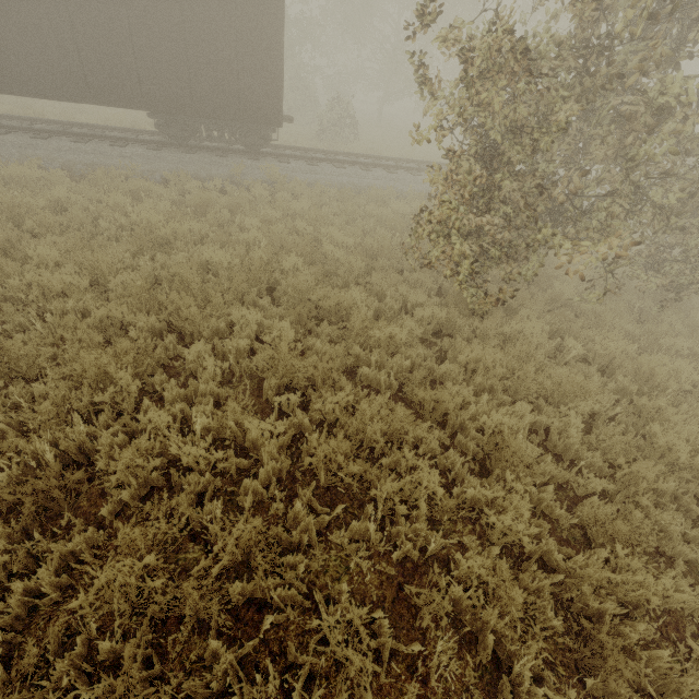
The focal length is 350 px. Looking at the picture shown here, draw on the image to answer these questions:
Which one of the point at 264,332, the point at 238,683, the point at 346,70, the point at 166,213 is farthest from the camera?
the point at 346,70

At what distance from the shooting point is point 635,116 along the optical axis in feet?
16.4

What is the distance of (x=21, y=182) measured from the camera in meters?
8.47

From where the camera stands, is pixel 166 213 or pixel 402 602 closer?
pixel 402 602

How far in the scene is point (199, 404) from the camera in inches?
159

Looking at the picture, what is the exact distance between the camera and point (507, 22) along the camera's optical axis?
4.09m

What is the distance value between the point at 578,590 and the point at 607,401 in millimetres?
3029

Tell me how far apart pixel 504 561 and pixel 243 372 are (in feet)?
12.3

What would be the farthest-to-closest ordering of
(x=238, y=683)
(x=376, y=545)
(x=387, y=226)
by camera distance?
(x=387, y=226) → (x=376, y=545) → (x=238, y=683)

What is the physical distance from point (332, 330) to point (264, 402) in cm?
173

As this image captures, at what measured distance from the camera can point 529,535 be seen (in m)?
3.58

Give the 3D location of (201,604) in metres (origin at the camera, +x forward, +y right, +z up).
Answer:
(2.72, -1.15, -1.99)

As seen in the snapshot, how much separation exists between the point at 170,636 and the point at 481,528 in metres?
2.99

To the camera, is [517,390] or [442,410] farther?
[517,390]

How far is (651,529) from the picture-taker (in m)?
3.92

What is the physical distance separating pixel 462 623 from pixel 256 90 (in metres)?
13.2

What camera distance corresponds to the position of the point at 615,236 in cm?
523

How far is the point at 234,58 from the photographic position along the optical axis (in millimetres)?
9977

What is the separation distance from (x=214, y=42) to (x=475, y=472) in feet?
41.1

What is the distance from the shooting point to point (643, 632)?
10.3 ft

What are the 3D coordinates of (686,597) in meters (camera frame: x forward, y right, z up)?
(2.86, 2.76, -2.03)

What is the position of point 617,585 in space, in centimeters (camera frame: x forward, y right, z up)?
(329, 252, -223)

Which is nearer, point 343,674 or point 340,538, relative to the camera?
point 343,674
